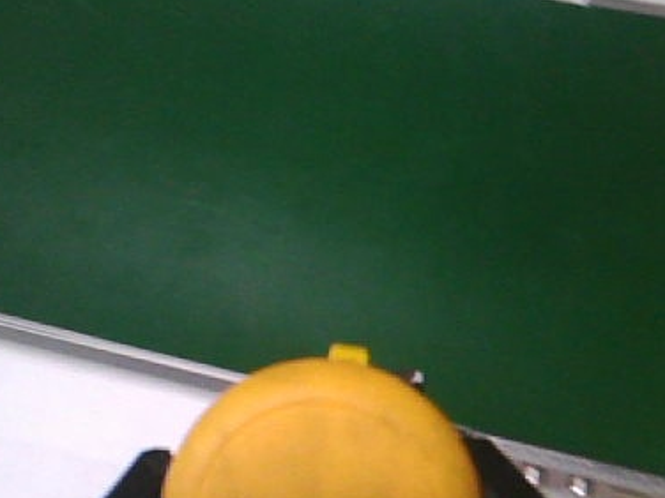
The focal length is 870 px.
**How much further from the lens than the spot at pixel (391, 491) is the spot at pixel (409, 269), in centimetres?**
18.2 centimetres

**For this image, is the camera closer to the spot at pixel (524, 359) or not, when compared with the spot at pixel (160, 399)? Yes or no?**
Yes

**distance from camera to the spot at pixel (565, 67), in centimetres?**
28.9 centimetres

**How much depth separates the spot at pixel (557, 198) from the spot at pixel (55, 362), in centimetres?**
6.6 centimetres

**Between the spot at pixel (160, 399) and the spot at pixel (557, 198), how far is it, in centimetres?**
16.7 centimetres

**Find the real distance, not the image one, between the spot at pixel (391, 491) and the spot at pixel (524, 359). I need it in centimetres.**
17.9 centimetres

